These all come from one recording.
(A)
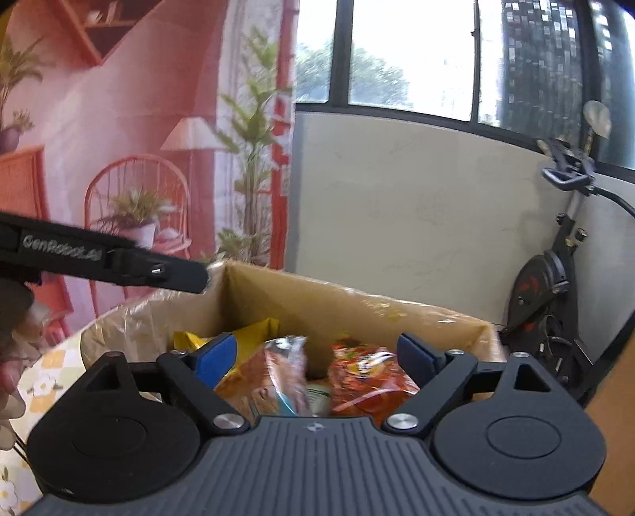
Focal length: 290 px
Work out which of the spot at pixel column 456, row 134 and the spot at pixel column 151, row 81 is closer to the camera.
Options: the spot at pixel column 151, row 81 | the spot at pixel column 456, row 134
the spot at pixel column 151, row 81
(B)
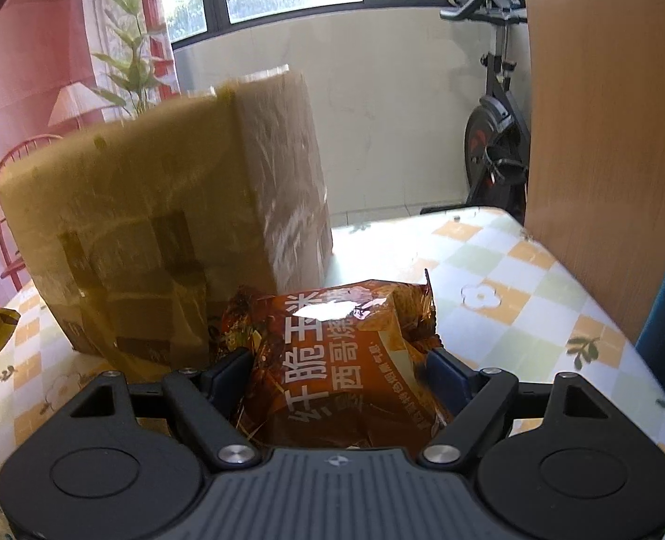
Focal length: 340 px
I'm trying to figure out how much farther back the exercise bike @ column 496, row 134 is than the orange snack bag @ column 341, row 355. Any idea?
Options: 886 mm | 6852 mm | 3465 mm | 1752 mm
886 mm
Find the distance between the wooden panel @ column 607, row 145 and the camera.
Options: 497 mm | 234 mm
234 mm
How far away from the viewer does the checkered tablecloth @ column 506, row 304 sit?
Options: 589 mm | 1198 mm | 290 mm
290 mm
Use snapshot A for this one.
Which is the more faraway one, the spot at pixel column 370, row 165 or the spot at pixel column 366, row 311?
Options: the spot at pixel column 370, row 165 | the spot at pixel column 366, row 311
the spot at pixel column 370, row 165
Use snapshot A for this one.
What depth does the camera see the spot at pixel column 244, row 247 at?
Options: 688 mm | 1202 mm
1202 mm
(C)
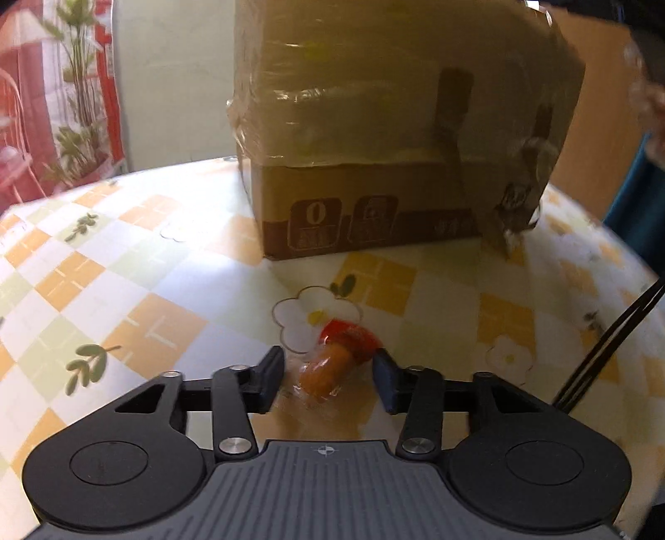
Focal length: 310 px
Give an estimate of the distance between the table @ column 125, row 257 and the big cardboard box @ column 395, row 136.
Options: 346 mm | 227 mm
227 mm
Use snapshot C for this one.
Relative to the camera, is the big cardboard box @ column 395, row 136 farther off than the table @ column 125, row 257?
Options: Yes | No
No
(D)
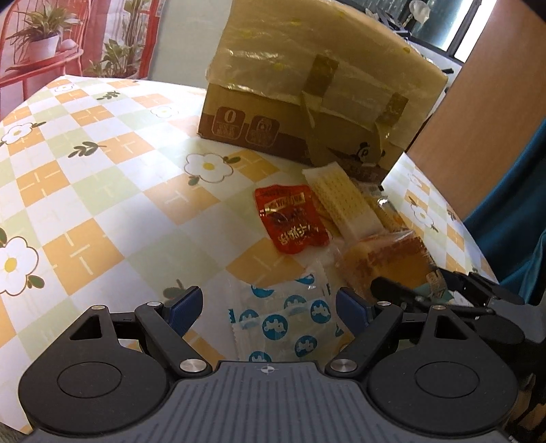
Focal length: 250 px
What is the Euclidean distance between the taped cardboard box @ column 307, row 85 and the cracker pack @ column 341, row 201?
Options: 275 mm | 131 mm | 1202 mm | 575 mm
131 mm
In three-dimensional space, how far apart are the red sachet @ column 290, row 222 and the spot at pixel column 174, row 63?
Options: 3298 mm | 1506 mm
1506 mm
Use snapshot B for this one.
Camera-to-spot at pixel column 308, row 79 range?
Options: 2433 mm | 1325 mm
1325 mm
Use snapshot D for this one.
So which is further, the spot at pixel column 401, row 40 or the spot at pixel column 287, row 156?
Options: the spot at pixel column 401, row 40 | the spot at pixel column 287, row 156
the spot at pixel column 287, row 156
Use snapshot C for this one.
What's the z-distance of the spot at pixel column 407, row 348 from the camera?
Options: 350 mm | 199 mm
199 mm
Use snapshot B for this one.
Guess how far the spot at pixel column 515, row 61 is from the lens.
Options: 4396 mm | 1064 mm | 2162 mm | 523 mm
1064 mm
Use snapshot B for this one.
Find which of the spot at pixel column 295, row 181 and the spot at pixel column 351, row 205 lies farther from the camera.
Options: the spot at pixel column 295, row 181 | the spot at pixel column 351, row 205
the spot at pixel column 351, row 205
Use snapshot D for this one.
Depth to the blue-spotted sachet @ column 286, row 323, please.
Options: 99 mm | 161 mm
161 mm
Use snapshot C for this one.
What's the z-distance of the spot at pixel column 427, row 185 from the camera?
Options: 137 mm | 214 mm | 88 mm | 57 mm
214 mm
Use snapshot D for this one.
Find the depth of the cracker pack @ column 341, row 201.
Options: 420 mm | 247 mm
247 mm
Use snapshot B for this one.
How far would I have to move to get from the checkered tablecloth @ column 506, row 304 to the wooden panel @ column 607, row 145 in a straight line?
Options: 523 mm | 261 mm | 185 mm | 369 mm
185 mm
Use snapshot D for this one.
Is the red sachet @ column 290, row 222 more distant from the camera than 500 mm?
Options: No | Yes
No
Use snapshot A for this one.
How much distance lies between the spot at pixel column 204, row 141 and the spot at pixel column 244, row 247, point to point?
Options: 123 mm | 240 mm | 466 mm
466 mm
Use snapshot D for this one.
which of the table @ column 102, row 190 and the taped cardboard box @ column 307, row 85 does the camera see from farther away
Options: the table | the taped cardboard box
the taped cardboard box
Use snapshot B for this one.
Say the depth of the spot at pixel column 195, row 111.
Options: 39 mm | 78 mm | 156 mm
156 mm
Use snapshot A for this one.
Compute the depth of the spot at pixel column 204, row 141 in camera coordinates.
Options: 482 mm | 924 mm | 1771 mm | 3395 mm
924 mm
